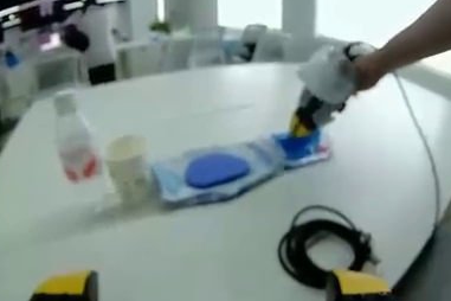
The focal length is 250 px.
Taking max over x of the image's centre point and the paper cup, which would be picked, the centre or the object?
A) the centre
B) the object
A
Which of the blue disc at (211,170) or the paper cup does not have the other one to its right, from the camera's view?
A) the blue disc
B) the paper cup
A
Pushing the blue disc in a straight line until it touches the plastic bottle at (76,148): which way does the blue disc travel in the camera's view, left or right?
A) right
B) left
B
